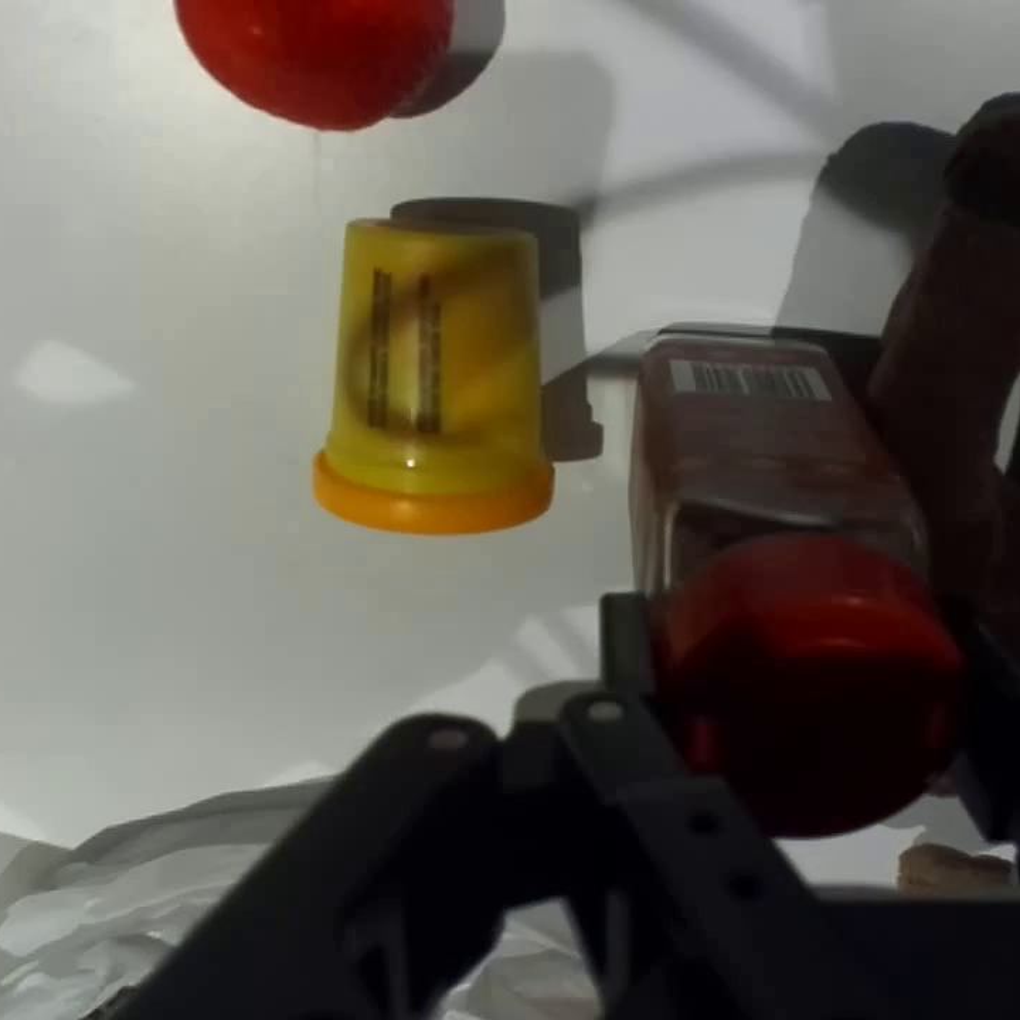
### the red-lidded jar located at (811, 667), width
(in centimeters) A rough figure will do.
~4 cm

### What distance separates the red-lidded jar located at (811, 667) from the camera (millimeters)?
~143 mm

